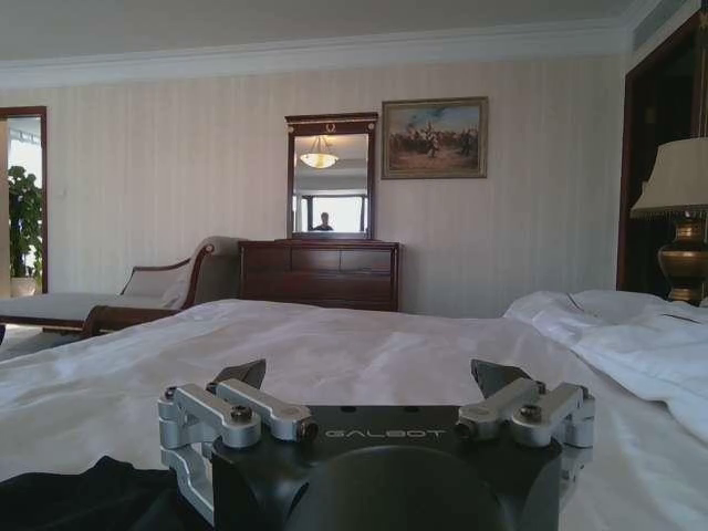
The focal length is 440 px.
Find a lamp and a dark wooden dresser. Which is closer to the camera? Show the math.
Lamp: pixel (321, 157), depth ≈ 342.2 cm
Dark wooden dresser: pixel (337, 273), depth ≈ 298.8 cm
Depths: 298.8 < 342.2
Closer to the camera: dark wooden dresser
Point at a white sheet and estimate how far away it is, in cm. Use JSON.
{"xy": [77, 403], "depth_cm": 52.5}
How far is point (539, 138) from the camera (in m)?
3.16
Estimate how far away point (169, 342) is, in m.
0.85
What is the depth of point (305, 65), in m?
3.46
